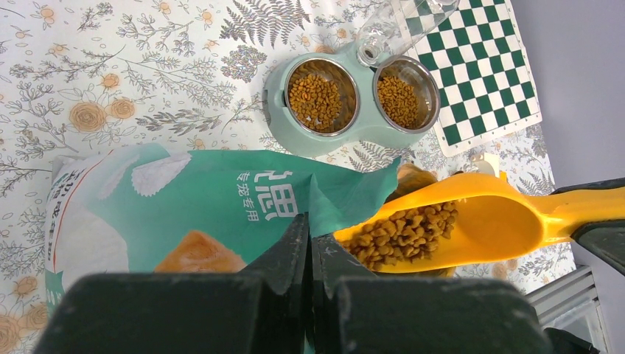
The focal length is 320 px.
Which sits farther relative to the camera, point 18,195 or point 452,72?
point 452,72

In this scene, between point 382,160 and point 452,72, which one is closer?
point 382,160

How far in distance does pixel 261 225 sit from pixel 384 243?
0.258ft

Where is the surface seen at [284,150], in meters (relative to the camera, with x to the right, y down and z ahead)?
(-0.045, -0.046, 0.492)

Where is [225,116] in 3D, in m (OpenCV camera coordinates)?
(-0.129, -0.094, 0.465)

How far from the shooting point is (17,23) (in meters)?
0.386

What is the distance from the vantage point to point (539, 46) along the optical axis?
71.8 centimetres

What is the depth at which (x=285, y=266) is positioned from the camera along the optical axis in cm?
8.4

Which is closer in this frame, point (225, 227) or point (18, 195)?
point (225, 227)

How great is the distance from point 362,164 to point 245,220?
39.1cm

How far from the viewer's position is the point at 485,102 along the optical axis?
0.659 meters

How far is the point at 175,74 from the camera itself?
1.461 feet

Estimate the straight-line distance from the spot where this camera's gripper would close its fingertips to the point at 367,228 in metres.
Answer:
0.057

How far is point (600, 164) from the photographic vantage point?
662mm

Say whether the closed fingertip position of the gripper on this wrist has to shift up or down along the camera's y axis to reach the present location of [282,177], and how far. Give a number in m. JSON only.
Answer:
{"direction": "up", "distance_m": 0.020}

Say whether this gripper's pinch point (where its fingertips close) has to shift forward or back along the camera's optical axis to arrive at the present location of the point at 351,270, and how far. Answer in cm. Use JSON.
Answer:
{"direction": "back", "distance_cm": 6.6}

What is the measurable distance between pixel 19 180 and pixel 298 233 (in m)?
0.427

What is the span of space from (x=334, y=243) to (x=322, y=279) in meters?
0.031

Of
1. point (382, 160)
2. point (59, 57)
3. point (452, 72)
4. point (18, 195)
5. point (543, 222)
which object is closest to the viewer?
point (543, 222)

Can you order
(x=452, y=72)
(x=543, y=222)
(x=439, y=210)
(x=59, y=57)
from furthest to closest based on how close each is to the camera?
(x=452, y=72)
(x=59, y=57)
(x=439, y=210)
(x=543, y=222)

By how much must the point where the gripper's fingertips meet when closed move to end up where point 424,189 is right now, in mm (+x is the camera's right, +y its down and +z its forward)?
(67, -13, 36)

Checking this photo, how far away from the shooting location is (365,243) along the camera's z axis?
0.630ft

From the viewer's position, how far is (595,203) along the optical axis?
0.169 m

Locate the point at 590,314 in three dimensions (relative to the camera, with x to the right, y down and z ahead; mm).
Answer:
(621, 301, 705)

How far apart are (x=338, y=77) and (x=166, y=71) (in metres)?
0.251

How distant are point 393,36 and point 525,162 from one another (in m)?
0.460

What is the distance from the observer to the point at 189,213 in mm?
184
